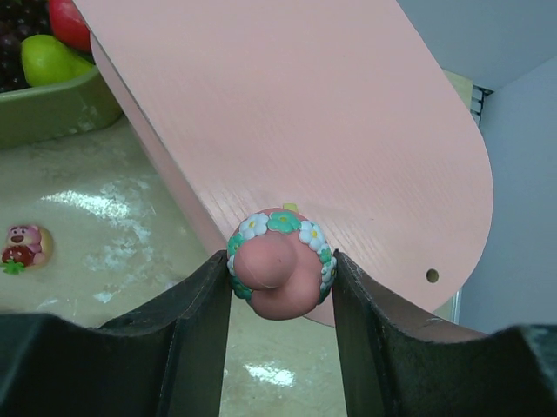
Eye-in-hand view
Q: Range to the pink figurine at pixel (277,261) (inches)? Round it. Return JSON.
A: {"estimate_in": 4}
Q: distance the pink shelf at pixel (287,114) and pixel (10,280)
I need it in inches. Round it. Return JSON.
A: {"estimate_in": 19}
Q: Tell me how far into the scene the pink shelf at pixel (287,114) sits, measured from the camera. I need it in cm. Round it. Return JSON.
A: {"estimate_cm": 20}
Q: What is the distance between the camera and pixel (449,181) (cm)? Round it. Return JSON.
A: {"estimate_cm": 21}
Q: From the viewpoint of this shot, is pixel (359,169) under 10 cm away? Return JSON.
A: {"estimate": false}
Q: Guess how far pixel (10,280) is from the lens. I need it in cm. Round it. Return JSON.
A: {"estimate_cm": 46}
